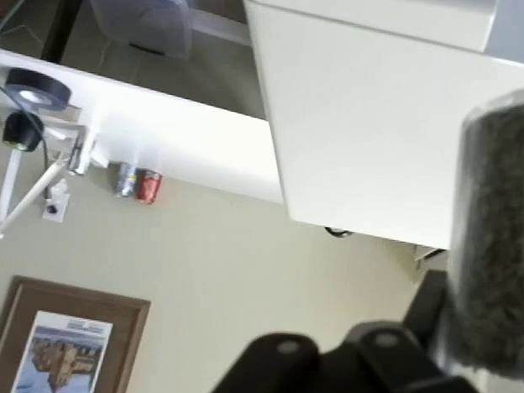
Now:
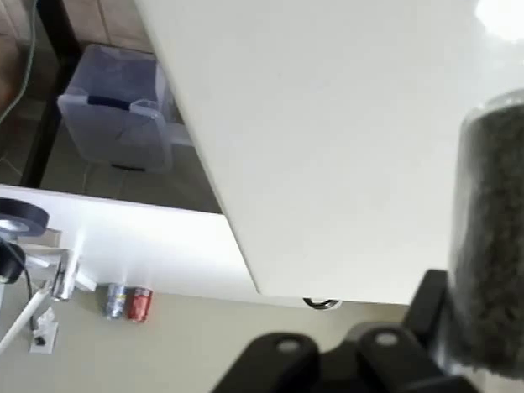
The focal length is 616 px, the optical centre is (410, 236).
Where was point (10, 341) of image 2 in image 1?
[25, 207]
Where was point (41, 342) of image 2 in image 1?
[53, 210]
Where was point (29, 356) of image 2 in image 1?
[42, 222]
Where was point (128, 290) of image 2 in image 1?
[139, 171]
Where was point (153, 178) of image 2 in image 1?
[171, 63]
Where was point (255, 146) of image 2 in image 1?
[315, 124]
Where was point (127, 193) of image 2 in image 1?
[144, 75]
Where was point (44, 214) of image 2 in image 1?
[67, 91]
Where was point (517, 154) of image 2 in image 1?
moved
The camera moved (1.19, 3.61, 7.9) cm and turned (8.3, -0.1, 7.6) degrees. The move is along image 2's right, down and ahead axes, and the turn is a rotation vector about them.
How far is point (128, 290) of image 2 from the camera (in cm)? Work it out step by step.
Match in image 1: (139, 171)
Lens distortion: small
Corrected for the turn = (139, 171) rotated by (-8.3, 0.1, -7.6) degrees = (140, 297)
Disparity in x = 140 - 128 = 12 px
Pixels from centre = 140 - 410 = -270 px
Depth = (focal length · move right - pixels from centre · move ahead) / disparity = (616 · 1.19 - (-270) · 7.9) / 12 = (733.04 - (-2133)) / 12 = 2866.04 / 12 = 238.8 cm
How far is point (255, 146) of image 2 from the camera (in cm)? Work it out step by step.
Match in image 1: (315, 124)
Lens distortion: small
Corrected for the turn = (315, 124) rotated by (-8.3, 0.1, -7.6) degrees = (310, 227)
Disparity in y = 227 - 146 = 81 px
Pixels from centre = 227 - 236 = -9 px
Depth = (focal length · move down - pixels from centre · move ahead) / disparity = (616 · 3.61 - (-9) · 7.9) / 81 = (2223.76 - (-71.1)) / 81 = 2294.86 / 81 = 28.3 cm
